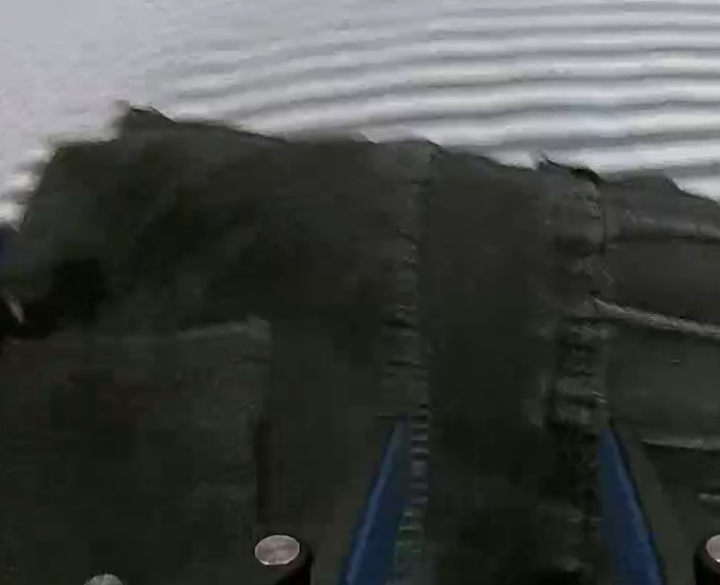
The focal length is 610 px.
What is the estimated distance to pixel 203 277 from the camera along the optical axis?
6.40 inches

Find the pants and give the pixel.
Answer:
(407,321)

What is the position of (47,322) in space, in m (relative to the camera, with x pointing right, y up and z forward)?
(-0.093, -0.009, 0.162)

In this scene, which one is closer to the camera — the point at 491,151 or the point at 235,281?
the point at 235,281

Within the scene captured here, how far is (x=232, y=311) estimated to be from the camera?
0.155 m

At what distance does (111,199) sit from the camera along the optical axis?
18.4cm

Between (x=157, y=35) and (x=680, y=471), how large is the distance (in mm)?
341

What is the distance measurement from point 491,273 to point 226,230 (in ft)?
0.239

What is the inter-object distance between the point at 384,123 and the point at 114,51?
20.6 cm

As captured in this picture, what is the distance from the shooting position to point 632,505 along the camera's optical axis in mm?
80

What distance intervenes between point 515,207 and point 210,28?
0.783 feet

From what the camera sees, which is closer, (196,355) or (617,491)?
(617,491)

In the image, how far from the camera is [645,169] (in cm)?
19.2

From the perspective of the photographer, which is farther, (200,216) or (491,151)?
(491,151)

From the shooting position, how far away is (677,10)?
9.12 inches

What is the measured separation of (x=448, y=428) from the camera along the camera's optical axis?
0.136m

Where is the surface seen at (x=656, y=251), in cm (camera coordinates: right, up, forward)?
(7.4, 1.0, 13.8)

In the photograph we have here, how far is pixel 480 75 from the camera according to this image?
23.5cm
